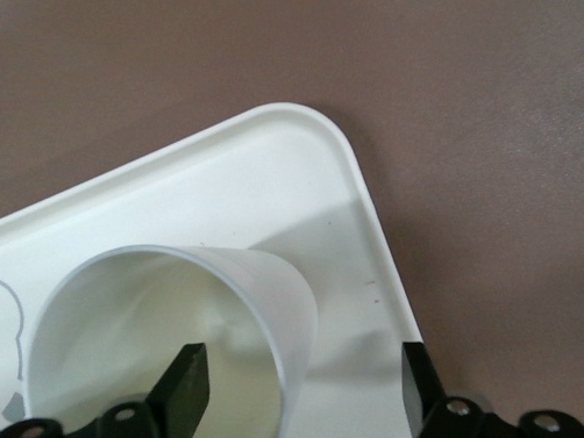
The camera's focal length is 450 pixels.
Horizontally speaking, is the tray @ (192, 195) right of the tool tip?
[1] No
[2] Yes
[1] No

